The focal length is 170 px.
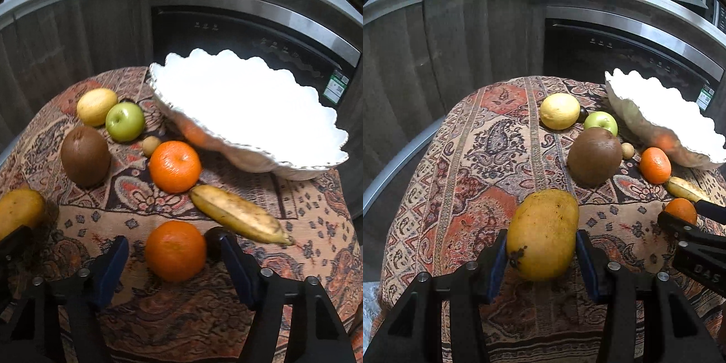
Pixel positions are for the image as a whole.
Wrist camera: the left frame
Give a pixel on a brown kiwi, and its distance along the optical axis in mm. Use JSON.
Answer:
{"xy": [86, 156], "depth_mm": 133}

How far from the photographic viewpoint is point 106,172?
0.18m

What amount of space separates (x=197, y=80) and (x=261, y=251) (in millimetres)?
269

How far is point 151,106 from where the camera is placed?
24.7cm

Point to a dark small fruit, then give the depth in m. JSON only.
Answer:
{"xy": [214, 238], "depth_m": 0.127}

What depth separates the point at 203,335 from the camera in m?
0.10

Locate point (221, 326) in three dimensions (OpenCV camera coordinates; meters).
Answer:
(0.034, 0.116, 0.099)

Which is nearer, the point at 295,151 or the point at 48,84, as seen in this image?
the point at 295,151

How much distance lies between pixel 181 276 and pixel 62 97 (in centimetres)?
41.2

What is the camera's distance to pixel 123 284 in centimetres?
11.8

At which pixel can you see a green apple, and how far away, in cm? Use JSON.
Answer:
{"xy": [125, 121], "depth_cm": 17.7}

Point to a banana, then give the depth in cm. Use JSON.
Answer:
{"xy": [239, 214], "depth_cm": 13.4}

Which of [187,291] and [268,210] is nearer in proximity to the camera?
[187,291]

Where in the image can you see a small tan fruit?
[151, 145]

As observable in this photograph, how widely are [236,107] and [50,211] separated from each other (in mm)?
292

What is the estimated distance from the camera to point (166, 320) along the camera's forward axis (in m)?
0.10

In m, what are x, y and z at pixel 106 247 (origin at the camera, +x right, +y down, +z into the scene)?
(-0.065, 0.057, 0.134)

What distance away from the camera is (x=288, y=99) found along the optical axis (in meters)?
0.24

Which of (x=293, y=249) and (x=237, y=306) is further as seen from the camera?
(x=293, y=249)

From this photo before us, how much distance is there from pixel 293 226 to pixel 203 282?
0.365 feet

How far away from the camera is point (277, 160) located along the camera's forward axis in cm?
11.2

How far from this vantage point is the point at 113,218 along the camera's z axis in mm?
150

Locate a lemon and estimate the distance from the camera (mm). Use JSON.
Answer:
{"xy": [97, 106], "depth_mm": 188}
